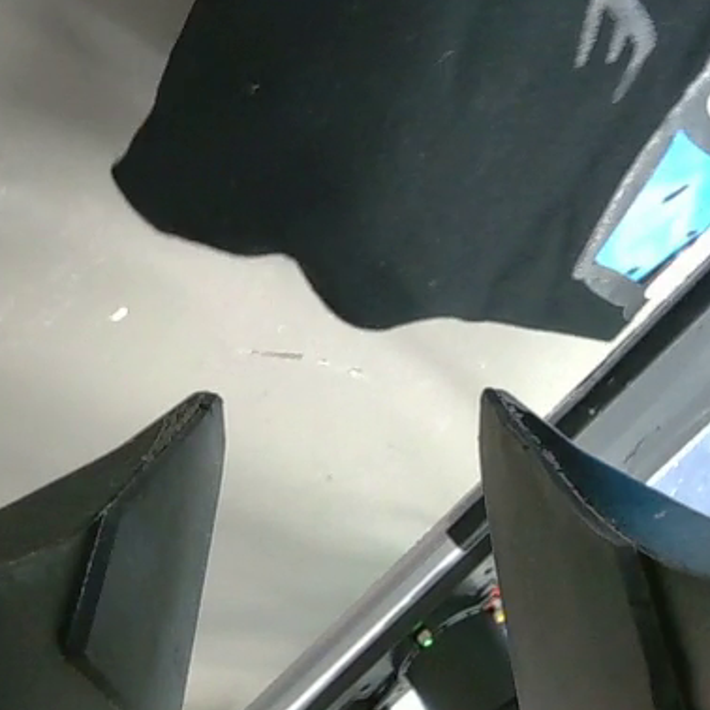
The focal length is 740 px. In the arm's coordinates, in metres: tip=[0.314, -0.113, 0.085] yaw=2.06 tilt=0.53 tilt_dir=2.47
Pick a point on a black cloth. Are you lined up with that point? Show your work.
Black cloth: pixel (378, 111)
Where the gripper would land: (221, 237)
Gap right in the image ~ 0.012 m
Gap up in the image ~ 0.057 m
Image right, in the arm's axes = (cos(yaw), sin(yaw)) = (cos(2.06), sin(2.06)) = (-0.470, 0.883)
Image up, in the arm's axes = (-sin(yaw), cos(yaw)) = (-0.883, -0.470)
Move = gap right * image right + gap up * image up = 0.012 * (-0.470, 0.883) + 0.057 * (-0.883, -0.470) = (-0.056, -0.016) m
New position = tip + move = (0.314, -0.113) + (-0.056, -0.016) = (0.258, -0.129) m
Distance to move = sqrt((-0.056)**2 + (-0.016)**2) = 0.058 m
Lined up (within 0.02 m)? 0.058 >= 0.02, so no
